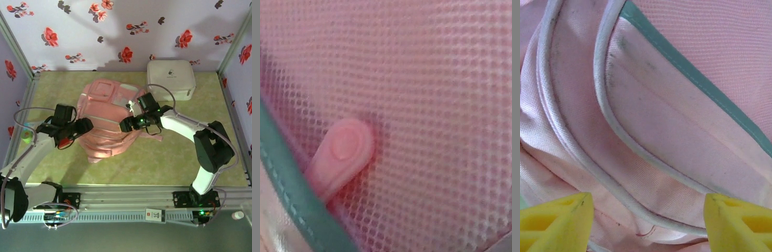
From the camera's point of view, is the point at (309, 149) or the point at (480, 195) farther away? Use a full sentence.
When the point at (480, 195) and the point at (309, 149) are compared by camera distance, the farther is the point at (309, 149).

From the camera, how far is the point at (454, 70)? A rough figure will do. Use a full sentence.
From the lens, the point at (454, 70) is about 0.08 m away.

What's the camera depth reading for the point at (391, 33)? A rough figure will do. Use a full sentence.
The estimated depth of the point at (391, 33) from the camera is 0.09 m.

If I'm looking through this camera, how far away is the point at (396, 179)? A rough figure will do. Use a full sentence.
The distance from the camera to the point at (396, 179) is 0.08 m.

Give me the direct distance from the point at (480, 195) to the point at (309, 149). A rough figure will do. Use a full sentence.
The 3D distance between the point at (480, 195) and the point at (309, 149) comes to 0.04 m.

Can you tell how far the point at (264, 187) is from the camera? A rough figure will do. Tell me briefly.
The depth of the point at (264, 187) is 0.10 m.

